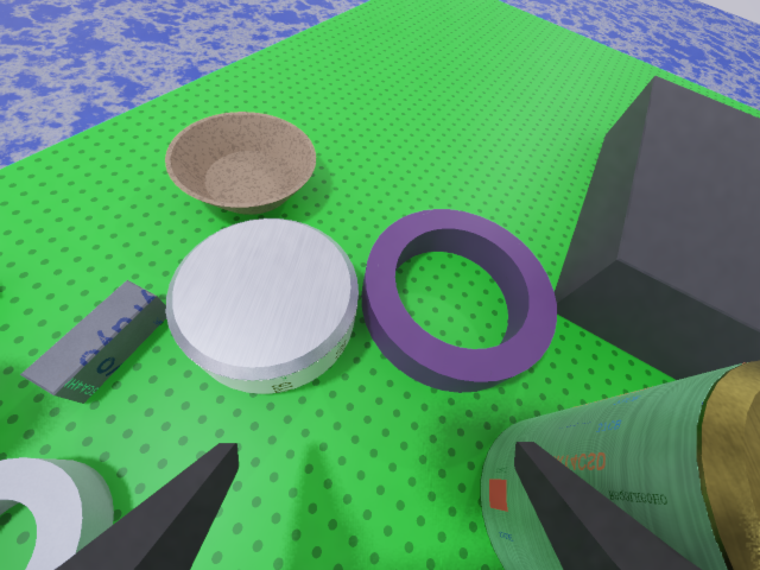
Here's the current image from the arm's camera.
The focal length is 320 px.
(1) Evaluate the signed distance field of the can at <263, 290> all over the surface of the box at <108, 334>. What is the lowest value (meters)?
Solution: about 0.01 metres
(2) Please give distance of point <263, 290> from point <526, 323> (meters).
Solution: about 0.13 metres
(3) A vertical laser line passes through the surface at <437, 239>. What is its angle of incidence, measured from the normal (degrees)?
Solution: about 90°
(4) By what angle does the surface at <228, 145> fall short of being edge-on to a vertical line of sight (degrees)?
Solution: about 36°
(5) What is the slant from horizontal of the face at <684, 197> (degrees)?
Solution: about 0°
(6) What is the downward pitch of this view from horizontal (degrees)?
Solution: about 59°
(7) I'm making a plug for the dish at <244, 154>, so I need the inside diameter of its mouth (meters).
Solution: about 0.08 metres
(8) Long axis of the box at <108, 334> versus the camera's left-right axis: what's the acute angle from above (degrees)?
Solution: about 64°
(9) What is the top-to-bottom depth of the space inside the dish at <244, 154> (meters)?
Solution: about 0.02 metres
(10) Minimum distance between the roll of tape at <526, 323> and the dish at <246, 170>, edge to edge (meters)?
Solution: about 0.06 metres
